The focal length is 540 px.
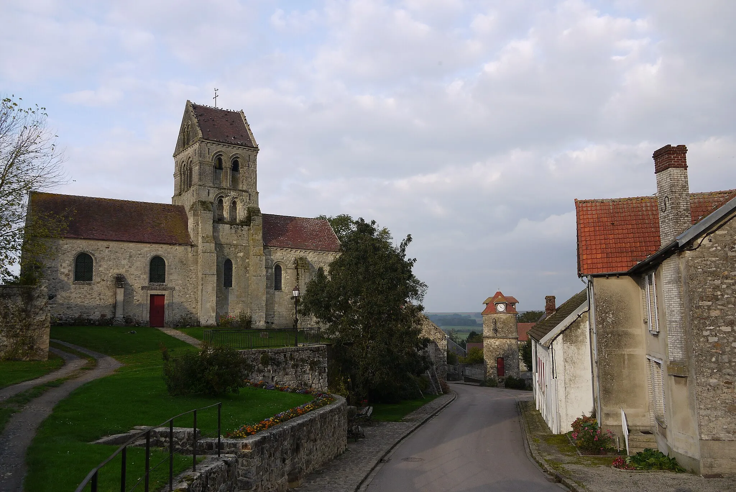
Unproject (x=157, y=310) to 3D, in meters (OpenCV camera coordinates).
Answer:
(-14.60, 4.50, 37.59)

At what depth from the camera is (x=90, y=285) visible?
1380 inches

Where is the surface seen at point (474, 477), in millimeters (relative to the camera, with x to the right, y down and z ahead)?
(2869, 6206, 14539)

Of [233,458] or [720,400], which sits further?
[720,400]

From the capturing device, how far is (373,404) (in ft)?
106

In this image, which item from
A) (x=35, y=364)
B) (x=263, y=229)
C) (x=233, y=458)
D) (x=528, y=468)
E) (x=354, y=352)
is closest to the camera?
(x=233, y=458)

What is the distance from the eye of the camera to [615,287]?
16.6 m

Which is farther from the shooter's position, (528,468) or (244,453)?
(528,468)

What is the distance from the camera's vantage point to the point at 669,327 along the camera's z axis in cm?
1355

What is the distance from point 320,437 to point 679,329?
9991mm

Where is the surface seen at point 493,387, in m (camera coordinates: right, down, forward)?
(11.47, 12.88, 49.34)

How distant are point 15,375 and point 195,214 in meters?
23.9

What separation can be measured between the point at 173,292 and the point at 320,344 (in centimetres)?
1750

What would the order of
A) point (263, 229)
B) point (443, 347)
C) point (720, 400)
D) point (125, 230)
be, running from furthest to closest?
point (443, 347) > point (263, 229) > point (125, 230) > point (720, 400)

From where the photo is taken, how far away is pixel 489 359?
50.4 metres

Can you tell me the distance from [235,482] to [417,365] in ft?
71.7

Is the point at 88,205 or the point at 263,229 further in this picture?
the point at 263,229

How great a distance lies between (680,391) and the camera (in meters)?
13.1

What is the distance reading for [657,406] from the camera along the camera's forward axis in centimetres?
1523

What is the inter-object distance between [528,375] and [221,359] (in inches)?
1752

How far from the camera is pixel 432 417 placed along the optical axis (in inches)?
1093

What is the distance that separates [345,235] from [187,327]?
14.7 m

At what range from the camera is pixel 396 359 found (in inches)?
1037
